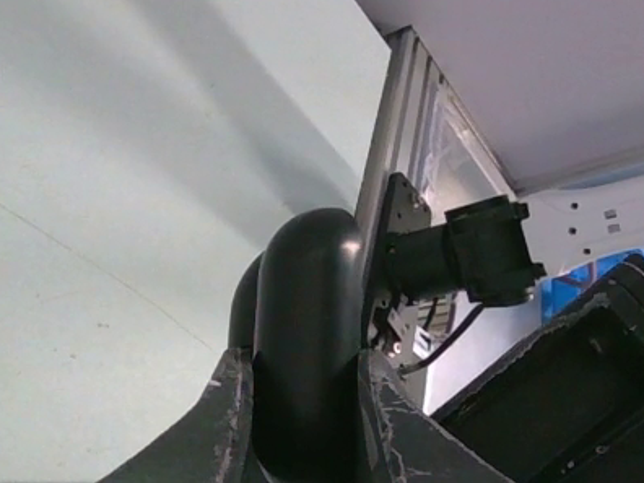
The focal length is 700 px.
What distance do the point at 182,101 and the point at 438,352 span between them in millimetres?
328

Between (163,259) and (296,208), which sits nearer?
(163,259)

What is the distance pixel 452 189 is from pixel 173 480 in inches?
29.63

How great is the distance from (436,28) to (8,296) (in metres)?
0.606

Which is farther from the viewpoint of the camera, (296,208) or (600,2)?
(600,2)

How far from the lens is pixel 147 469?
0.085m

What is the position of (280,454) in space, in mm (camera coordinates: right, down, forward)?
(-8, 41, 134)

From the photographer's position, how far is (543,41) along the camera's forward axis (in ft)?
2.619

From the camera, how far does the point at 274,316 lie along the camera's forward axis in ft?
0.465

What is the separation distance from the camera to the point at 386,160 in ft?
2.272

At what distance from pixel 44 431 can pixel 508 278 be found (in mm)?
356

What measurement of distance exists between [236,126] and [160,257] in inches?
5.41

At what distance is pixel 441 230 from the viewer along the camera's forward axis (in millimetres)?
616

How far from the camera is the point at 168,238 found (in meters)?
0.448

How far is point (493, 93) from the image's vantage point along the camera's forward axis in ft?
2.865

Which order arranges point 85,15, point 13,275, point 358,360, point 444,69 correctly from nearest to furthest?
point 358,360
point 13,275
point 85,15
point 444,69

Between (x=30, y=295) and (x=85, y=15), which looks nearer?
(x=30, y=295)

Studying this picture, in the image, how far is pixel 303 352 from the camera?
0.453 feet

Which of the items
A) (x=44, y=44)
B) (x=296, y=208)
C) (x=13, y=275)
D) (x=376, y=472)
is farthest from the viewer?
(x=296, y=208)

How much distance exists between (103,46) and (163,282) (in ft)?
0.500

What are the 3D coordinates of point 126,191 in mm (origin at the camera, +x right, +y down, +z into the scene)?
(-120, -30, 430)

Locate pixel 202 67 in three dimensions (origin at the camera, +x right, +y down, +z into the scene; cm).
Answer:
(-8.7, -12.6, 51.4)

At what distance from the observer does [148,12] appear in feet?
1.588
